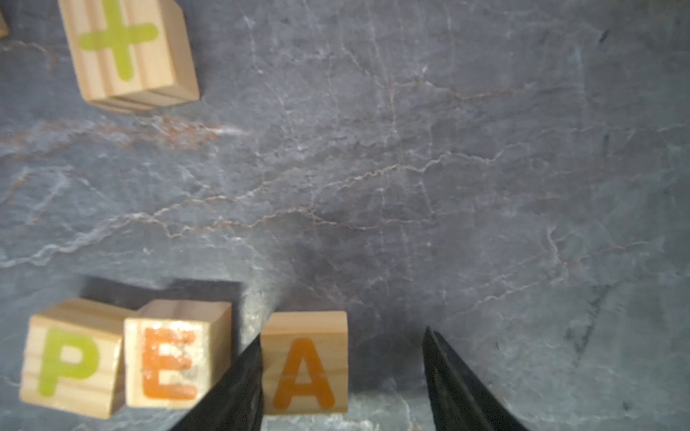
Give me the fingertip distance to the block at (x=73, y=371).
about 3.6 in
